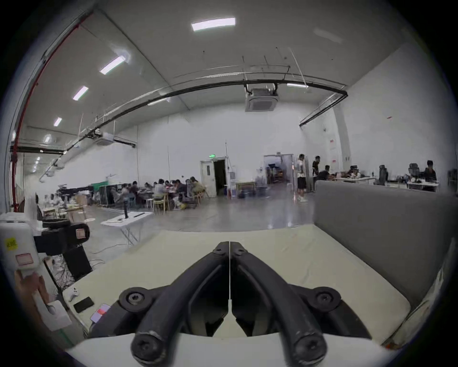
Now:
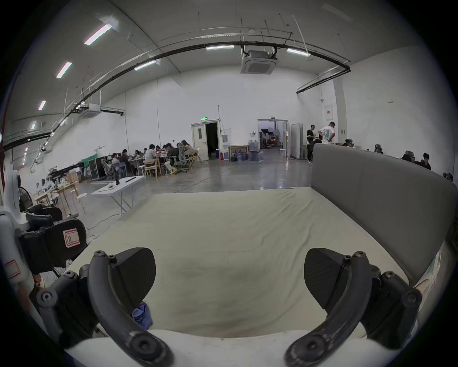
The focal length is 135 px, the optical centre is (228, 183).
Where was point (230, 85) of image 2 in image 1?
[236, 123]
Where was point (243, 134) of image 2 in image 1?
[250, 170]
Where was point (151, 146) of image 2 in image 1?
[160, 181]
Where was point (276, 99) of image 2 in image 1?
[280, 135]
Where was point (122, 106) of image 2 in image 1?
[134, 138]
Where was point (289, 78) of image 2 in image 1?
[291, 112]
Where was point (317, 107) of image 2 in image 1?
[320, 137]
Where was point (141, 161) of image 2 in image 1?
[150, 195]
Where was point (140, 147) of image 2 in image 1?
[150, 180]
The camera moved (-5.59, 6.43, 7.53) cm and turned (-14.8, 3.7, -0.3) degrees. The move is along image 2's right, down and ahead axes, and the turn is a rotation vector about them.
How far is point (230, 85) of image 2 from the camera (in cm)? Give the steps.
Same point in image 1: (236, 123)
Lens distortion: too large to triangulate
Estimated depth ≈ 599.5 cm
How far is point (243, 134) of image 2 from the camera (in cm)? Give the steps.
Same point in image 1: (250, 170)
Lens distortion: small
Corrected for the turn = (250, 170) rotated by (14.8, -3.7, 0.3) degrees = (242, 133)
Parallax in x = 242 - 243 = -1 px, too small to triangulate
Estimated depth ≈ 680.5 cm
